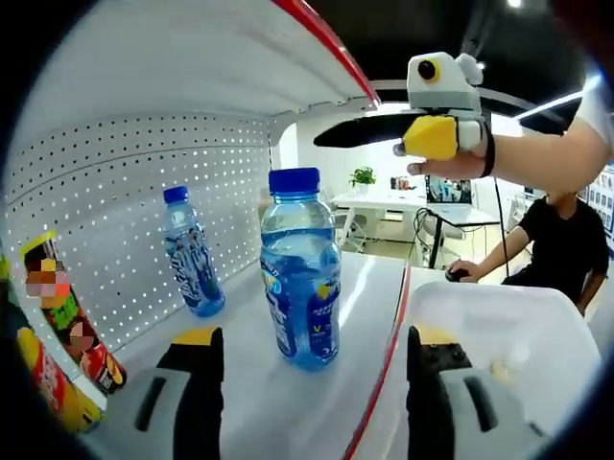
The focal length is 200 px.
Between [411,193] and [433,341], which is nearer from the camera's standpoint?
[433,341]

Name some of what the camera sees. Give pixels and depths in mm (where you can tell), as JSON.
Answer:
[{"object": "smaller bottle", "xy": [192, 254], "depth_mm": 249}, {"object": "big blue-capped water bottle", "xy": [300, 278]}, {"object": "white basket", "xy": [499, 326]}, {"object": "pegboard wall", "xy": [96, 182]}, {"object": "desk", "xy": [460, 217], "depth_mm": 755}, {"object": "chip can", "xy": [67, 326]}]

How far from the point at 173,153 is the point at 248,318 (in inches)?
12.46

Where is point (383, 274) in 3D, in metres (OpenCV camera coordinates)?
(0.141, 0.084, 0.387)

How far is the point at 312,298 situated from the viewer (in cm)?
15.2

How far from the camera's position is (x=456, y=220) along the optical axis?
717mm

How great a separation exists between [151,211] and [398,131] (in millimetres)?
378

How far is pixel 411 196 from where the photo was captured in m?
2.295

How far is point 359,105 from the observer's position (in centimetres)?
37.3

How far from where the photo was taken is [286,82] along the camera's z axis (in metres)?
0.250

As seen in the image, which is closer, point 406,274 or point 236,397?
point 236,397

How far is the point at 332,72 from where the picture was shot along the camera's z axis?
212 millimetres

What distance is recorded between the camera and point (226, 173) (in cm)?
40.4

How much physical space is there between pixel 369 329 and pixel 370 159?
451.5 cm

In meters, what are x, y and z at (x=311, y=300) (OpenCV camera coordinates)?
(-0.002, 0.053, 0.152)

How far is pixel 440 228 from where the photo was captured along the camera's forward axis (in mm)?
1019

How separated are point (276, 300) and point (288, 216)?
7.0 centimetres

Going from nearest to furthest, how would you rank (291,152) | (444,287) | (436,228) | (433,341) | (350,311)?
(433,341) < (444,287) < (350,311) < (436,228) < (291,152)
